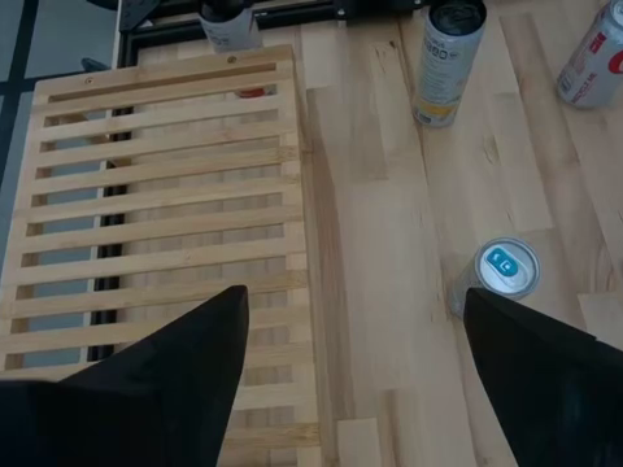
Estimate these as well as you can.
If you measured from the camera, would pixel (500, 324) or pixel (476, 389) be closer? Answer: Pixel (500, 324).
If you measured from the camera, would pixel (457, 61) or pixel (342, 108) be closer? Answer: Pixel (457, 61).
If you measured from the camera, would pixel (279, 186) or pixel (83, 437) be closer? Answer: Pixel (83, 437).
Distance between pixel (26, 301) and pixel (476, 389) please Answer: About 42.1 centimetres.
